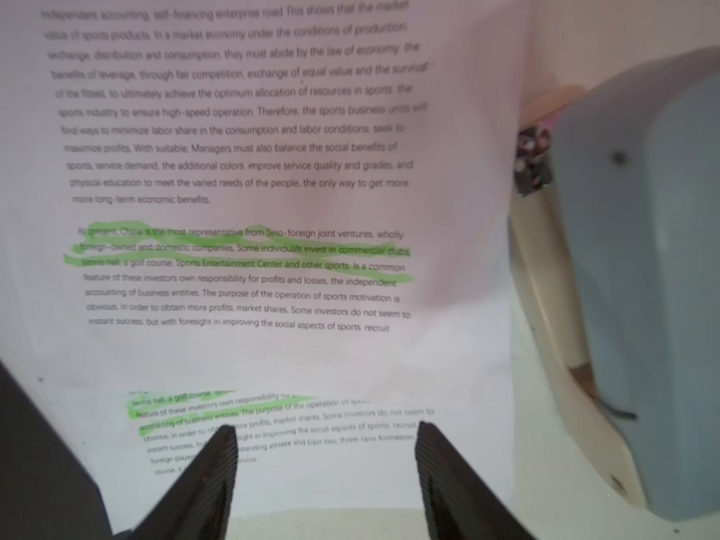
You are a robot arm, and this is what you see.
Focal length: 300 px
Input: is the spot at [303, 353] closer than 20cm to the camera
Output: Yes
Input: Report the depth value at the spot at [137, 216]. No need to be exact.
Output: 12cm
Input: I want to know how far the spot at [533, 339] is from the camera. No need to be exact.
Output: 15cm
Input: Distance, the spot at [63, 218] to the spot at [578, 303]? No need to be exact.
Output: 22cm
